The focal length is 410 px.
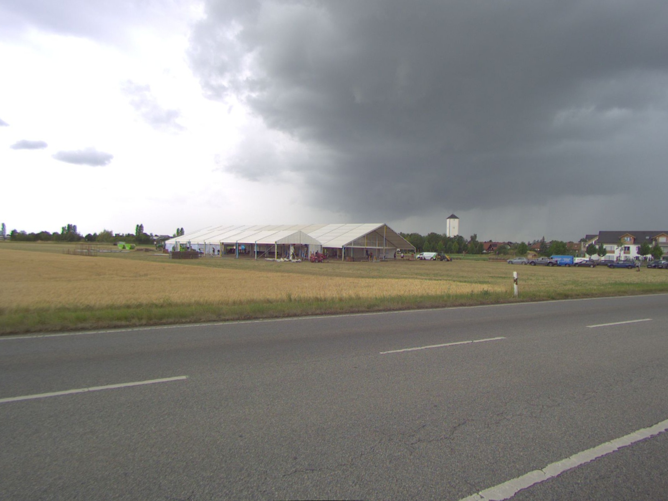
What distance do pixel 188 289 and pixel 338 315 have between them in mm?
6607

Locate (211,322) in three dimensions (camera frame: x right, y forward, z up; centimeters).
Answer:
(-257, 856, -144)

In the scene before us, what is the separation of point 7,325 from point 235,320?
13.6 feet

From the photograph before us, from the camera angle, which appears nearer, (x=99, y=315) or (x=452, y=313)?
(x=99, y=315)

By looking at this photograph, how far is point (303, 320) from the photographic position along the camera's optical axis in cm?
925

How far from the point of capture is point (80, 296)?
11.7m

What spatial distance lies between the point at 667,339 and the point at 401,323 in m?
4.90

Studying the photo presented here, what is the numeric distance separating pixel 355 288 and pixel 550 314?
8595mm

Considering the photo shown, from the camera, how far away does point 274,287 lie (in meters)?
16.1

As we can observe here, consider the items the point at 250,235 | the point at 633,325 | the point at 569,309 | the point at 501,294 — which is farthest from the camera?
the point at 250,235

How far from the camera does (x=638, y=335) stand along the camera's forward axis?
26.5ft

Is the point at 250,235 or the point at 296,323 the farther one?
the point at 250,235

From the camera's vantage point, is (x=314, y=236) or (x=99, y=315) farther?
(x=314, y=236)

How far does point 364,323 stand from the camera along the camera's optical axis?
9.00 metres

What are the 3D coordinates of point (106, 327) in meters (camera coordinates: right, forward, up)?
(-4.46, 7.96, -1.44)

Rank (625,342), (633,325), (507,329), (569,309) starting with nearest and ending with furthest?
(625,342) < (507,329) < (633,325) < (569,309)

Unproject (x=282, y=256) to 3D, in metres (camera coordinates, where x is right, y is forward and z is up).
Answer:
(-9.03, 72.23, -0.97)

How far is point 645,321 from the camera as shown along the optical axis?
993cm

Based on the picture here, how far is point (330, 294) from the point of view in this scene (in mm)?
15151

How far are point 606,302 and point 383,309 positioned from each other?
8.39 metres

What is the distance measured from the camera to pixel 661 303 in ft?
46.0

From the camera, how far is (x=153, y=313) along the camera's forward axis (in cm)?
891

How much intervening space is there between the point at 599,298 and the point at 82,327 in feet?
53.8
